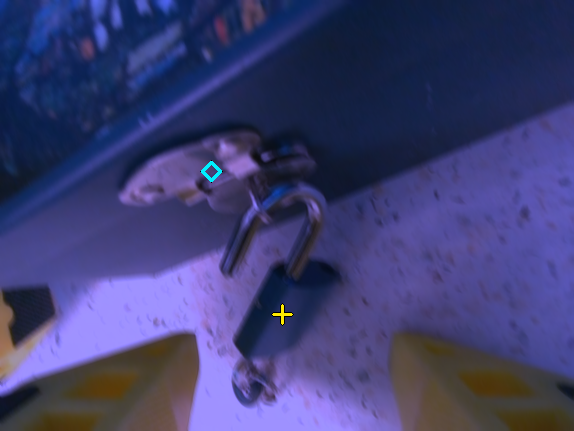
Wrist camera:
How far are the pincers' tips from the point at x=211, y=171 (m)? 0.060 m
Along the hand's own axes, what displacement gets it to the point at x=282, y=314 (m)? left 0.003 m; up 0.014 m; back 0.002 m
